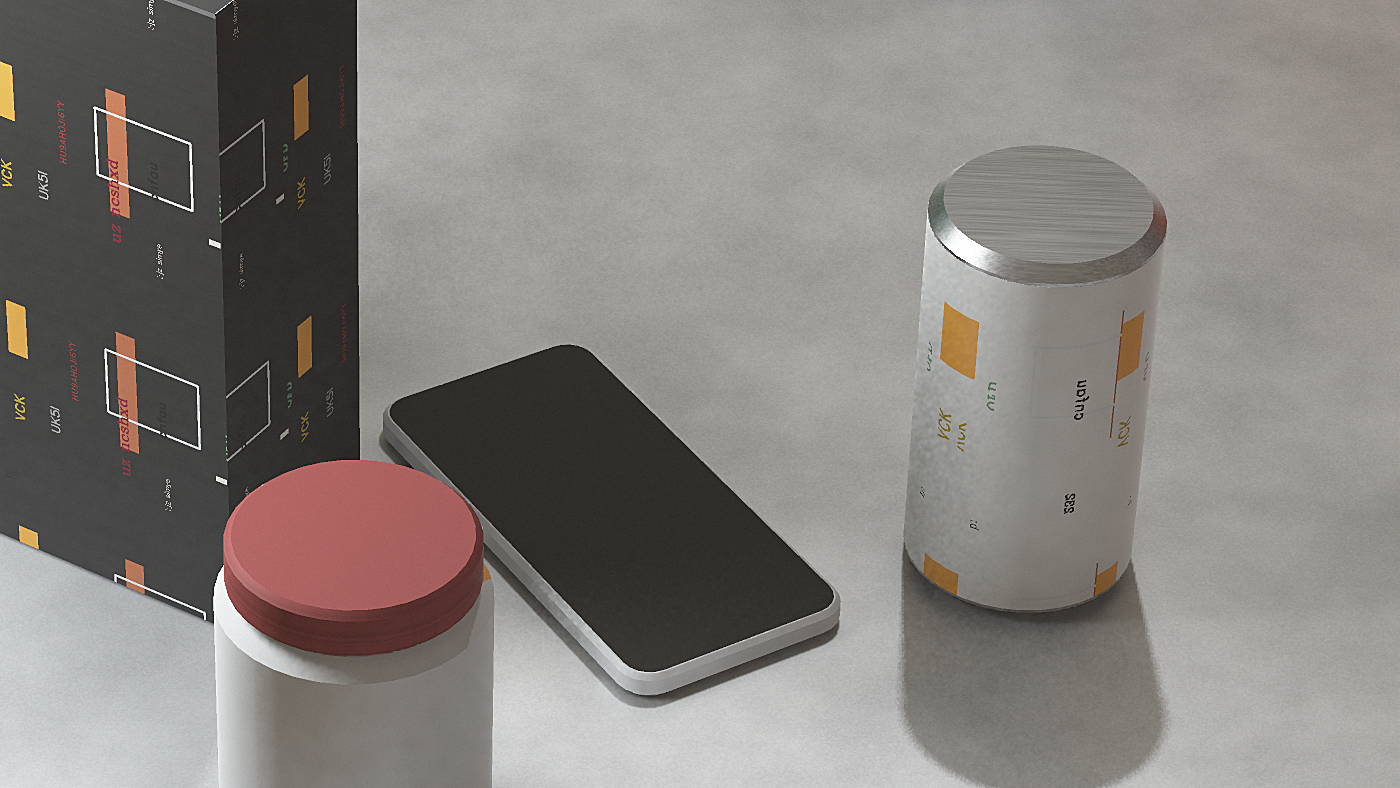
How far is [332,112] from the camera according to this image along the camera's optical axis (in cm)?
136.4

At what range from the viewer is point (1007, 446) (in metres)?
1.394

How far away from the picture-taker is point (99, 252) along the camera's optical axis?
4.471ft

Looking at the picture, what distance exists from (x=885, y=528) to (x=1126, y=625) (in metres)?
0.079

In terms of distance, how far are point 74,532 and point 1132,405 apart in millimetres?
302

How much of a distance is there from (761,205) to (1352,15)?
0.237 metres

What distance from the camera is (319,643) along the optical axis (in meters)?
1.262

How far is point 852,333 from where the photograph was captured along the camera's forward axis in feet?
5.058

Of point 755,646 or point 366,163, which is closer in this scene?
point 755,646

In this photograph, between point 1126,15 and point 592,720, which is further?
point 1126,15

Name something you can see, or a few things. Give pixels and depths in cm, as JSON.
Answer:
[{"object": "can", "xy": [1032, 378], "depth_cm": 137.9}]

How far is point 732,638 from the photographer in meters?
1.407

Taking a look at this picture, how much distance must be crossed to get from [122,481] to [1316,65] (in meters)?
0.474

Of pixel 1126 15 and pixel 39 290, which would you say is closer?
pixel 39 290

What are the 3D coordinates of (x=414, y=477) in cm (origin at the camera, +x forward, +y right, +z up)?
(130.3, -7.4, -2.2)

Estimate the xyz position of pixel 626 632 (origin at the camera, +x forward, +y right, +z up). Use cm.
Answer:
(140.8, -2.1, -6.7)

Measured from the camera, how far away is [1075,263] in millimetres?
1362

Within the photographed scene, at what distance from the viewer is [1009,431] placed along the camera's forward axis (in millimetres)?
1391
